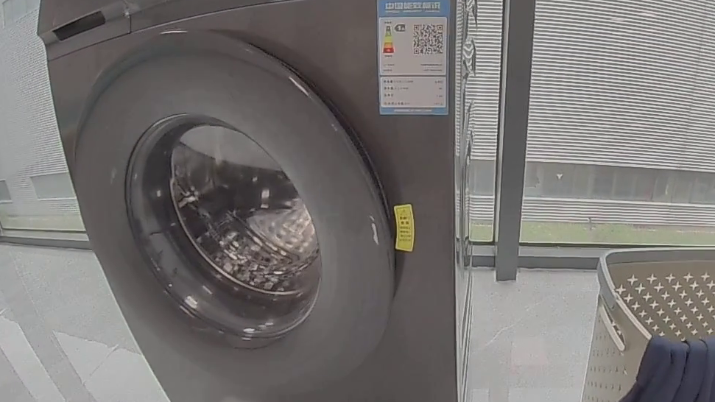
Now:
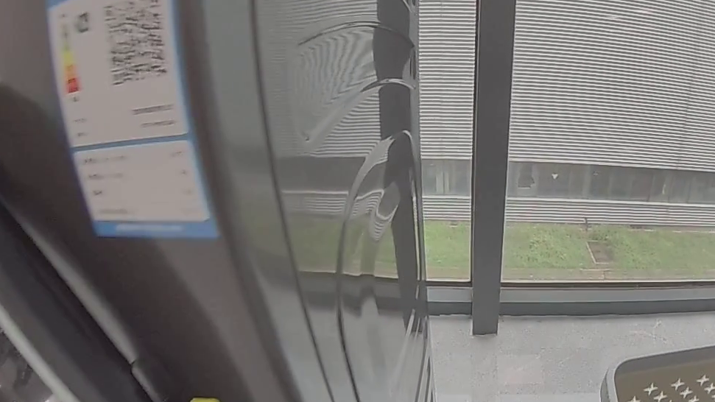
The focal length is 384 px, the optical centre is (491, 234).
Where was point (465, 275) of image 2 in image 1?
[490, 237]
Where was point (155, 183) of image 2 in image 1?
[423, 92]
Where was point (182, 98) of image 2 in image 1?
[446, 62]
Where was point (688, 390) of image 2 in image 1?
[660, 286]
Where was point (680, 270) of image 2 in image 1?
[667, 236]
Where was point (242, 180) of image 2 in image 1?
[458, 95]
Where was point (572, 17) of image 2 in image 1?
[576, 28]
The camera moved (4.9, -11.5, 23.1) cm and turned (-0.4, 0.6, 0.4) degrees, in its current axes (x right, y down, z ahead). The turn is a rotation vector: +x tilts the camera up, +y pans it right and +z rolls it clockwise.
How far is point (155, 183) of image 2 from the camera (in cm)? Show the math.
In image 1: (423, 92)
Lens distortion: too large to triangulate
Estimated depth ≈ 10.6 cm
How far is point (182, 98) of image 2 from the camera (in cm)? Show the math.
In image 1: (446, 62)
Lens distortion: too large to triangulate
Estimated depth ≈ 9.4 cm
